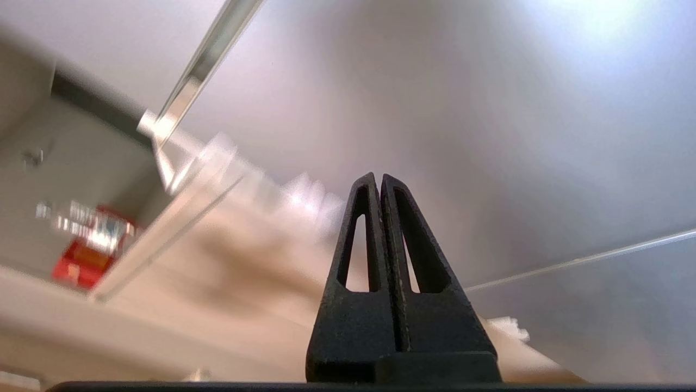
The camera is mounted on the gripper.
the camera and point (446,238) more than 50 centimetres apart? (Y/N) N
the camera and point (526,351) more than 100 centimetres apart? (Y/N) N
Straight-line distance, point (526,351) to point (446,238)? Looks like 14.0 inches.
